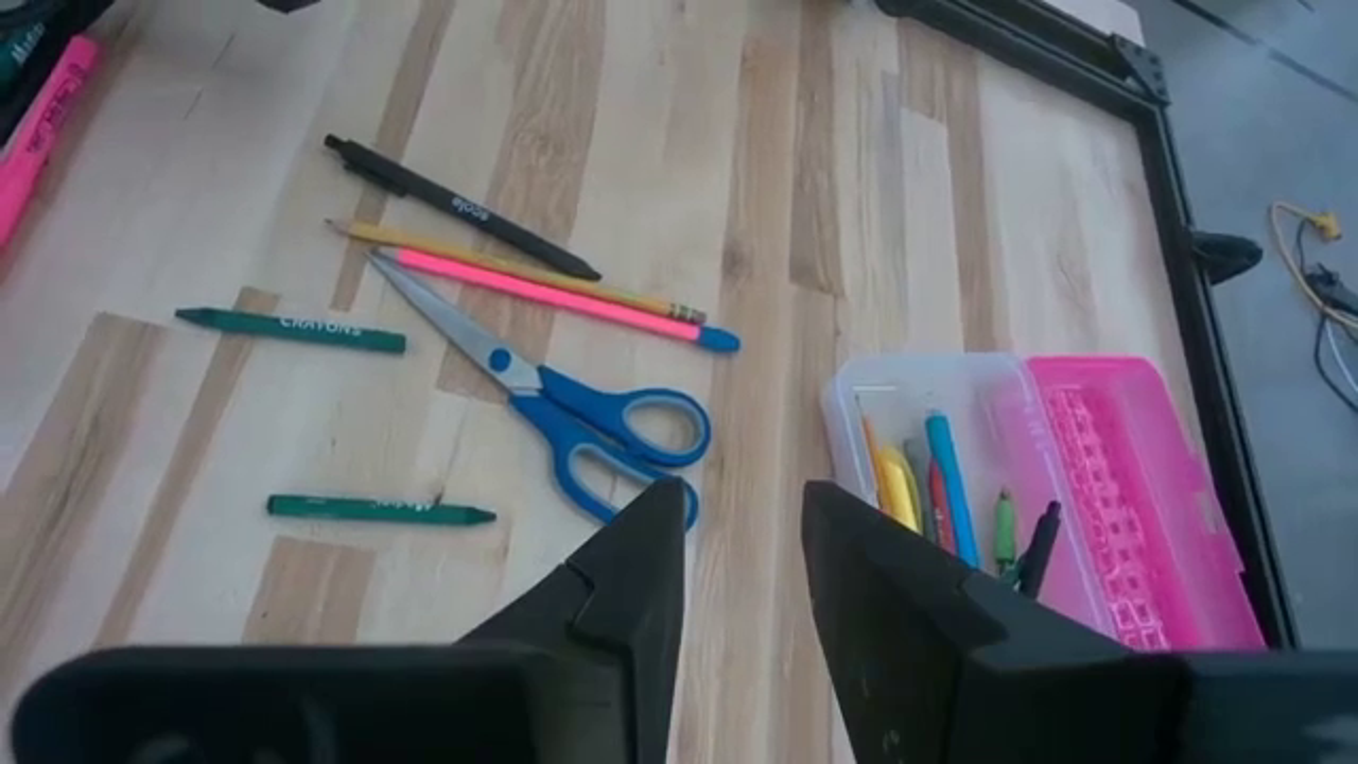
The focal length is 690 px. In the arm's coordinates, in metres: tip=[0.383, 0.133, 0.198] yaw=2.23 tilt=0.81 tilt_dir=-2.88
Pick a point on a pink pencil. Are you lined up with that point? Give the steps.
Pink pencil: pixel (705, 336)
Spot straight below the gripper: (518, 599)
Error right in the picture ≈ 0.085 m
Error up in the picture ≈ 0.136 m
Picture right, in the arm's axes = (cos(yaw), sin(yaw)) = (cos(2.23), sin(2.23)) = (-0.612, 0.790)
Picture up, in the arm's axes = (-sin(yaw), cos(yaw)) = (-0.790, -0.612)
Move = error right · picture right + error up · picture up = 0.085 · (-0.612, 0.790) + 0.136 · (-0.790, -0.612) = (-0.159, -0.016) m
New position = tip + move = (0.383, 0.133) + (-0.159, -0.016) = (0.224, 0.117) m
Distance to move = √((-0.159)² + (-0.016)²) = 0.160 m
Lined up (within 0.02 m)? 0.160 ≥ 0.02, so no
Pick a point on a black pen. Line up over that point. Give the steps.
Black pen: pixel (366, 162)
Spot straight below the gripper: (518, 599)
Error right in the picture ≈ -0.091 m
Error up in the picture ≈ 0.197 m
Picture right, in the arm's axes = (cos(yaw), sin(yaw)) = (cos(2.23), sin(2.23)) = (-0.612, 0.790)
Picture up, in the arm's axes = (-sin(yaw), cos(yaw)) = (-0.790, -0.612)
Move = error right · picture right + error up · picture up = -0.091 · (-0.612, 0.790) + 0.197 · (-0.790, -0.612) = (-0.100, -0.192) m
New position = tip + move = (0.383, 0.133) + (-0.100, -0.192) = (0.283, -0.059) m
Distance to move = √((-0.100)² + (-0.192)²) = 0.216 m
Lined up before moving (within 0.02 m)? 0.216 ≥ 0.02, so no
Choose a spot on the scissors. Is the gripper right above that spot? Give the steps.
Scissors: pixel (578, 414)
Spot straight below the gripper: (518, 599)
Error right in the picture ≈ 0.019 m
Error up in the picture ≈ 0.084 m
Picture right, in the arm's axes = (cos(yaw), sin(yaw)) = (cos(2.23), sin(2.23)) = (-0.612, 0.790)
Picture up, in the arm's axes = (-sin(yaw), cos(yaw)) = (-0.790, -0.612)
Move = error right · picture right + error up · picture up = 0.019 · (-0.612, 0.790) + 0.084 · (-0.790, -0.612) = (-0.078, -0.036) m
New position = tip + move = (0.383, 0.133) + (-0.078, -0.036) = (0.305, 0.097) m
Distance to move = √((-0.078)² + (-0.036)²) = 0.086 m
Lined up (within 0.02 m)? 0.086 ≥ 0.02, so no
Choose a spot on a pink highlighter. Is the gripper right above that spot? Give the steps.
Pink highlighter: pixel (39, 126)
Spot straight below the gripper: (518, 599)
Error right in the picture ≈ -0.213 m
Error up in the picture ≈ 0.182 m
Picture right, in the arm's axes = (cos(yaw), sin(yaw)) = (cos(2.23), sin(2.23)) = (-0.612, 0.790)
Picture up, in the arm's axes = (-sin(yaw), cos(yaw)) = (-0.790, -0.612)
Move = error right · picture right + error up · picture up = -0.213 · (-0.612, 0.790) + 0.182 · (-0.790, -0.612) = (-0.013, -0.280) m
New position = tip + move = (0.383, 0.133) + (-0.013, -0.280) = (0.370, -0.147) m
Distance to move = √((-0.013)² + (-0.280)²) = 0.280 m
Lined up (within 0.02 m)? 0.280 ≥ 0.02, so no
